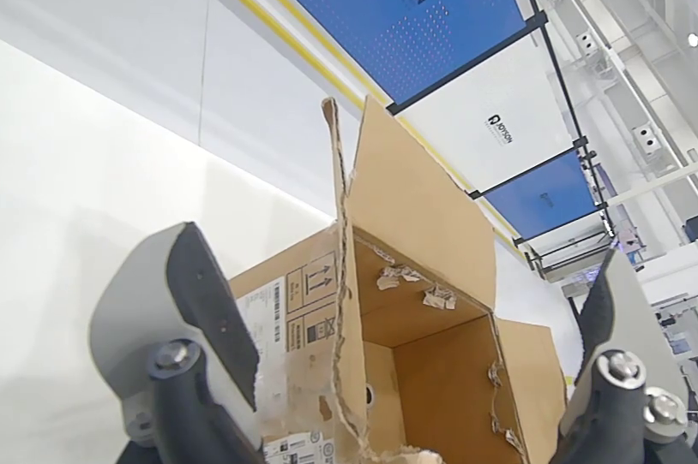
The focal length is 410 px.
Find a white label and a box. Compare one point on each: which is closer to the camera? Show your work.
White label: at (261, 309), depth ≈ 31.1 cm
Box: at (391, 381), depth ≈ 55.0 cm
Comparison: 31.1 < 55.0
Answer: white label
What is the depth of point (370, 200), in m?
0.337
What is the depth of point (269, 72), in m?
1.741
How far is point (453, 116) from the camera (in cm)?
287.4
